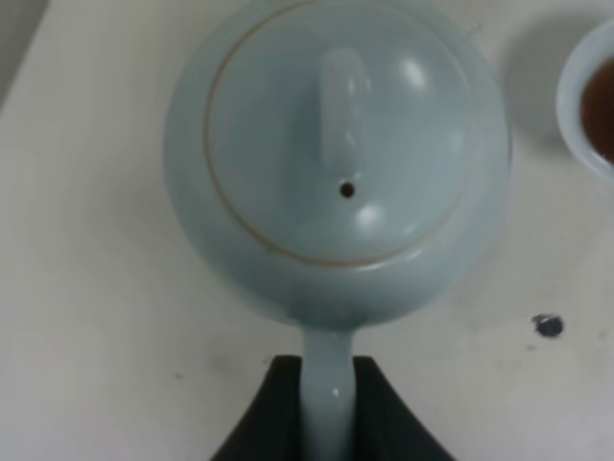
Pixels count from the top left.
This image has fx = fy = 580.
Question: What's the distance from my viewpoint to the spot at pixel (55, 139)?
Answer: 28.9 centimeters

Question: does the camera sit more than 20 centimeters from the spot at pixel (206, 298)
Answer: yes

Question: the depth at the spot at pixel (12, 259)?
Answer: 29.3 centimeters

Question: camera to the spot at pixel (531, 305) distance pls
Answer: 22.4 centimeters

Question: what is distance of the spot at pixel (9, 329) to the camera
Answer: 29.2 centimeters

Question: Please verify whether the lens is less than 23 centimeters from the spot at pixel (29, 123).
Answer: no

